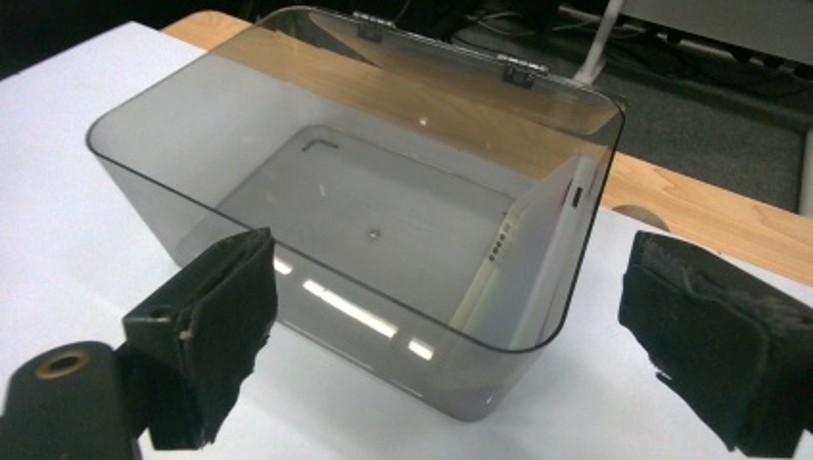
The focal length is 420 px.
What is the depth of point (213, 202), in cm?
29.5
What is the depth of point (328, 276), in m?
0.158
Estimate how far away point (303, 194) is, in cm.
30.7
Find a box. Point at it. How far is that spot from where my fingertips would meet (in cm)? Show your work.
Where the fingertips would meet: at (438, 253), depth ≈ 11.2 cm
Box: at (413, 154), depth ≈ 33.7 cm
Forward = object depth - fingertip depth = 33.7 - 11.2 = 22.5 cm
Right of the fingertips ≈ -0.3 cm
Down from the fingertips ≈ -6.7 cm
Straight-line distance = sqrt(forward^2 + right^2 + down^2) = sqrt(22.5^2 + (-0.3)^2 + (-6.7)^2) = 23.5 cm
